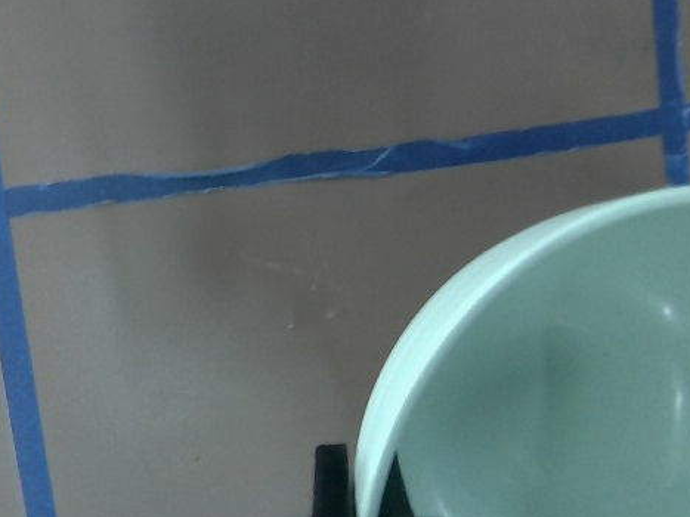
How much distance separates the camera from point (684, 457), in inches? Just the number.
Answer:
7.5
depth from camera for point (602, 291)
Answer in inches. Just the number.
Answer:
7.1
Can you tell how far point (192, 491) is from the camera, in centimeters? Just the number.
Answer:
24.0
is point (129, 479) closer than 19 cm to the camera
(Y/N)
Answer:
N
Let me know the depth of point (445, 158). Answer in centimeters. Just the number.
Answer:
24.2
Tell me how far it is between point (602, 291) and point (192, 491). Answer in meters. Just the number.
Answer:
0.152
